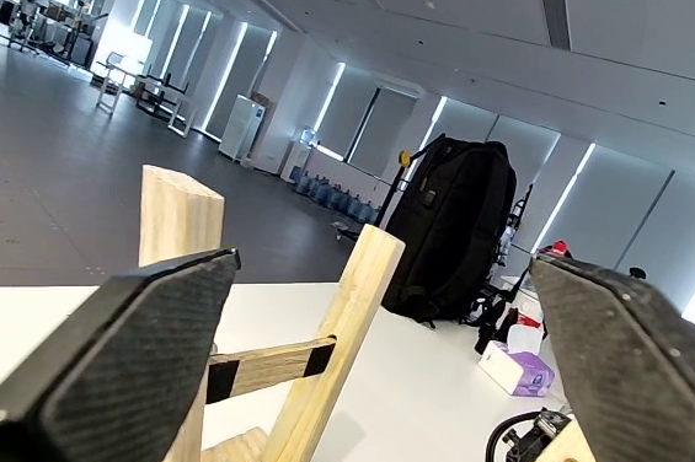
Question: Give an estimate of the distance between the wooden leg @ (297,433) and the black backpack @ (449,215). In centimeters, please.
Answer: Somewhere around 63.0 cm.

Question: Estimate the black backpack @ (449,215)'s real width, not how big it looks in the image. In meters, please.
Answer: The black backpack @ (449,215): about 0.254 m.

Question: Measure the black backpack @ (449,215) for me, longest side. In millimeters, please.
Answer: Around 431 mm, longest side.

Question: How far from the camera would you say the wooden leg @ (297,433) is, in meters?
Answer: Approximately 0.280 m.

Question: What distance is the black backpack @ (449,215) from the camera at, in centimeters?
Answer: 84.1 cm.

